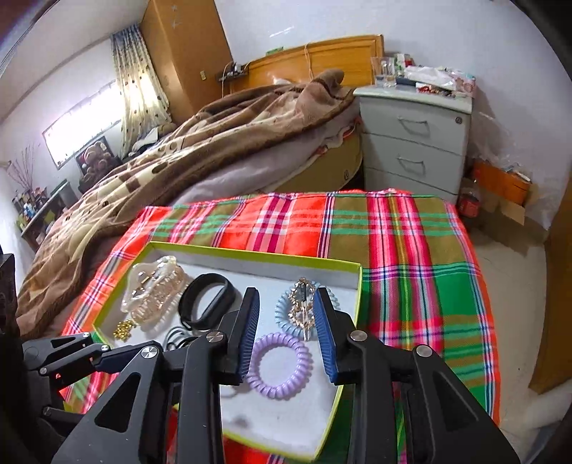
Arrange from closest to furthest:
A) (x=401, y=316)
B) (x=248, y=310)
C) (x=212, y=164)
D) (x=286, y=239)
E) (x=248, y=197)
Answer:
1. (x=248, y=310)
2. (x=401, y=316)
3. (x=286, y=239)
4. (x=248, y=197)
5. (x=212, y=164)

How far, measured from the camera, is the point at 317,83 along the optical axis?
0.657m

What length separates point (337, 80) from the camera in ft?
2.356

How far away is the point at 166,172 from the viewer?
0.509m

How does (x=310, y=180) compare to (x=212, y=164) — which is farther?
(x=310, y=180)

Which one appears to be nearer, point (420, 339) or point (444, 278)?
point (420, 339)

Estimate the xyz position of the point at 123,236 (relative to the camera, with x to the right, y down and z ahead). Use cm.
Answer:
(-34.5, -0.6, 38.0)

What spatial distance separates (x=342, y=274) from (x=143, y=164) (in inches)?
42.75

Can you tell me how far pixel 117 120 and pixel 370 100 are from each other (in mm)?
2515

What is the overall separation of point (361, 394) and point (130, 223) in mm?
579

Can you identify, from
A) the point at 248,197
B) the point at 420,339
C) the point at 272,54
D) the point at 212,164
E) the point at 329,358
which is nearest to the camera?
the point at 329,358

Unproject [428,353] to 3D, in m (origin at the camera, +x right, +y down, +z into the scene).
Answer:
(0.054, 0.043, 0.061)

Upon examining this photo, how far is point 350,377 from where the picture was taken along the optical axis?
6.5 cm

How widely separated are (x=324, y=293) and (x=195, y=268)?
0.192 m

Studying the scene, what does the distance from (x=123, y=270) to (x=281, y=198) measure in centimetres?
28.8

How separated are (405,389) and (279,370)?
4.40 inches

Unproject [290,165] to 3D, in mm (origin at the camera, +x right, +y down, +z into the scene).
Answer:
(17, -212, 599)

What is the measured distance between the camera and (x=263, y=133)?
571 millimetres

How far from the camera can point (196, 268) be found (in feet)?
0.826

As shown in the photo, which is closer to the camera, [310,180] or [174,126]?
[310,180]

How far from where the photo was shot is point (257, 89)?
109.0 centimetres

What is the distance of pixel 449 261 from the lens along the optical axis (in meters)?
0.175

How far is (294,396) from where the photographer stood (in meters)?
0.132
